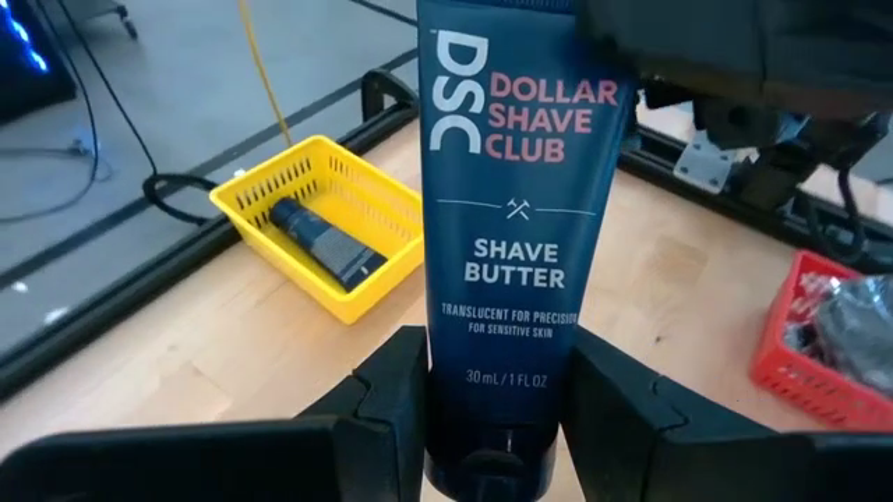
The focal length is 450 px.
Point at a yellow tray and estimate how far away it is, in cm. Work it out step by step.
Location: (314, 173)
Endpoints: (264, 163), (403, 277)
Size in the image = √((403 - 264)² + (277 - 163)²) = 180 px
True size ≈ 15.0 cm
Depth = focal length × true size / size in the image = 450 × 15.0 / 180 = 37.5 cm
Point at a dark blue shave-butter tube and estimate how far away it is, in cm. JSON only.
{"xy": [349, 260], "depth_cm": 36.9}
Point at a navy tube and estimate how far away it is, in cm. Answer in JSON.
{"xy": [525, 103], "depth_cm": 7.1}
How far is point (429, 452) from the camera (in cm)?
9.2
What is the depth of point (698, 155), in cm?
49.1
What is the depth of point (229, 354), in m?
0.322
